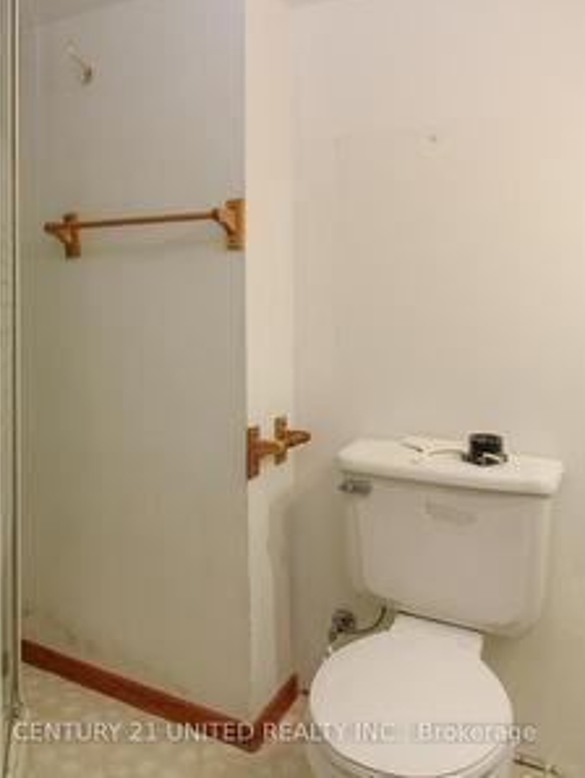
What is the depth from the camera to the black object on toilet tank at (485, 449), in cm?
136.9
